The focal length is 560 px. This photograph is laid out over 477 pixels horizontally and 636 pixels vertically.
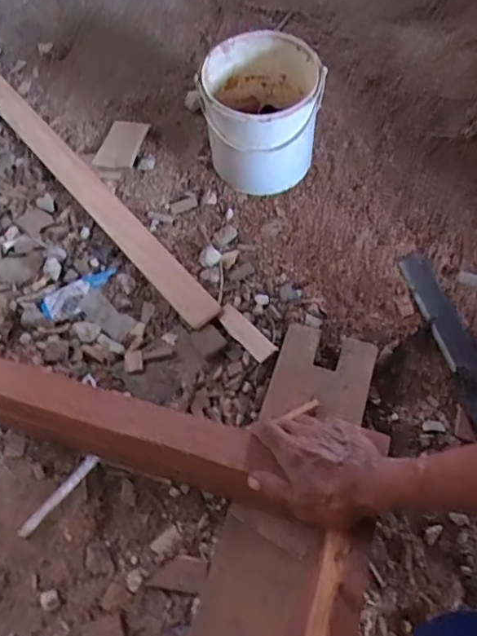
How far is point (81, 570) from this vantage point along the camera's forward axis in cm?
68.6

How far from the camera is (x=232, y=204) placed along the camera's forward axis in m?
0.948

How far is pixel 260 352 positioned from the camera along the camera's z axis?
0.792m

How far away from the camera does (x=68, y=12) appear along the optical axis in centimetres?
115.8

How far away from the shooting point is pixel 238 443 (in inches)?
23.68

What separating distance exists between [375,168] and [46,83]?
0.679m

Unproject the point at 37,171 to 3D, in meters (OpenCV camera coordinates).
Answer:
(-0.364, -0.266, 0.999)

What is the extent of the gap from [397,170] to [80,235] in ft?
1.866

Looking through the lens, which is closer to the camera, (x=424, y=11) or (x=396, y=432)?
(x=396, y=432)

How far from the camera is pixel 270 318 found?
84.2 cm

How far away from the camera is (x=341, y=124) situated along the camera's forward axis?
1.012m

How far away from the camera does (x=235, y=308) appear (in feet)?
2.789

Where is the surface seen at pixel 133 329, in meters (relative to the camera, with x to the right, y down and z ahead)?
(-0.162, 0.018, 0.859)

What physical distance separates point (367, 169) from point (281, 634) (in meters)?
0.724

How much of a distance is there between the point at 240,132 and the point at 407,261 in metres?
0.338

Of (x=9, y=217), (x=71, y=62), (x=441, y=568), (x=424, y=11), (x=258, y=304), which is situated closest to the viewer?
(x=441, y=568)

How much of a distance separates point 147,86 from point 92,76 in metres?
0.146

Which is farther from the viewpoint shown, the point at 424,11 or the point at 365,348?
the point at 424,11

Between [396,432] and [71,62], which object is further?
[71,62]

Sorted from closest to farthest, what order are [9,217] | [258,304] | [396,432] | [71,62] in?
[396,432] < [258,304] < [9,217] < [71,62]

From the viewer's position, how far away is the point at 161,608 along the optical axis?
0.666m

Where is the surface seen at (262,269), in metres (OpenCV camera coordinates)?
(0.038, -0.078, 0.890)

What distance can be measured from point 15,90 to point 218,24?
1.429 ft
